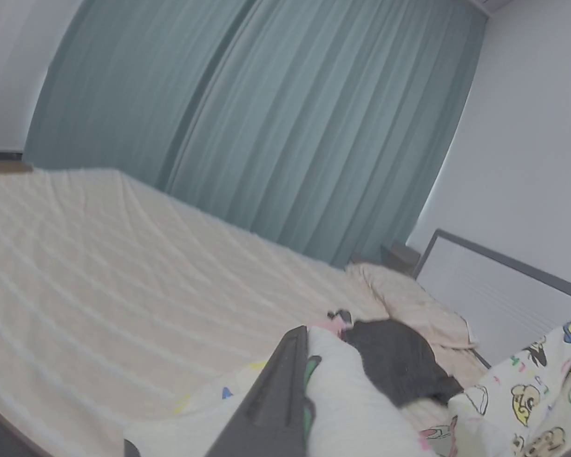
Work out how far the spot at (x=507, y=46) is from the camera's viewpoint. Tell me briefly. The spot at (x=507, y=46) lies at roughly 100.4 centimeters from the camera.
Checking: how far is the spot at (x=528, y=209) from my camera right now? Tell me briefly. The estimated depth of the spot at (x=528, y=209) from the camera is 76.1 centimeters.
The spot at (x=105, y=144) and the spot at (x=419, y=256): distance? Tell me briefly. The estimated distance from the spot at (x=419, y=256) to the spot at (x=105, y=144) is 231.3 centimeters.
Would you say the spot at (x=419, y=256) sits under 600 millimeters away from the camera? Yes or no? no
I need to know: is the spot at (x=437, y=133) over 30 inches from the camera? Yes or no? yes
